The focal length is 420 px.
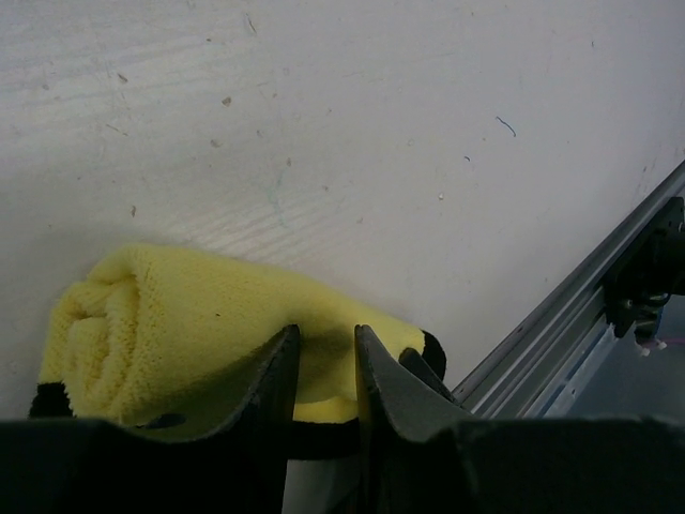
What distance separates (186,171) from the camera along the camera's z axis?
0.141 meters

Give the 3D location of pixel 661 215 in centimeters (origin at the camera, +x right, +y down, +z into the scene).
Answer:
(33.2, -4.8, 43.8)

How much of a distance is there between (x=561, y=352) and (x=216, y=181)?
0.306 m

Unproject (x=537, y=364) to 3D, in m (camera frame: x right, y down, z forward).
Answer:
(0.141, 0.078, 0.310)

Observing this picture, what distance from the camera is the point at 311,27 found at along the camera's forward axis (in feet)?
0.538

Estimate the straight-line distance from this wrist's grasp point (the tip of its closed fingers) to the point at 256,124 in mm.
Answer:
79

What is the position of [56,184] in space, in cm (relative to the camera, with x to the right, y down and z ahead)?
(-8.4, -2.2, 11.8)

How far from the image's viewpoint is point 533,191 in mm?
284

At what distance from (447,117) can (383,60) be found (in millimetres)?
51

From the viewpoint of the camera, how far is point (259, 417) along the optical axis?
0.260ft

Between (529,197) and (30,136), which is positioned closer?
(30,136)

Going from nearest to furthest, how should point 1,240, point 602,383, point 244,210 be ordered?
point 1,240 → point 244,210 → point 602,383

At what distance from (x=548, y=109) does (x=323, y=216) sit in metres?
0.202

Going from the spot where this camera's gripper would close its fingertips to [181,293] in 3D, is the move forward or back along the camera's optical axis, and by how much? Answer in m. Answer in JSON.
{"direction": "back", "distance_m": 0.032}

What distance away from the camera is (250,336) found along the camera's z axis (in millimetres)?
129

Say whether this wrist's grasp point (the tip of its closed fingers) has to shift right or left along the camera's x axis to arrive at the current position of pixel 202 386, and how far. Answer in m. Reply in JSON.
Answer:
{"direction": "left", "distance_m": 0.034}

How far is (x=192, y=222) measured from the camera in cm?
14.4

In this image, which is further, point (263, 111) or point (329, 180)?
point (329, 180)

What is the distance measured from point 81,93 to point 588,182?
348 mm

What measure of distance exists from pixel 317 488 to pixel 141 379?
0.392ft

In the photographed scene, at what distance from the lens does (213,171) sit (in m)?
0.146

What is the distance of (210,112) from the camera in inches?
5.64

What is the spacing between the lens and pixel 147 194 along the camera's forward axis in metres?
0.134

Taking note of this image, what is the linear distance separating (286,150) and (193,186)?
40mm

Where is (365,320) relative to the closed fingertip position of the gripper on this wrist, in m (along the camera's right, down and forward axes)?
(0.015, 0.000, 0.021)

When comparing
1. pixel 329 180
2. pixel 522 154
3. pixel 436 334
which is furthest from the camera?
pixel 522 154
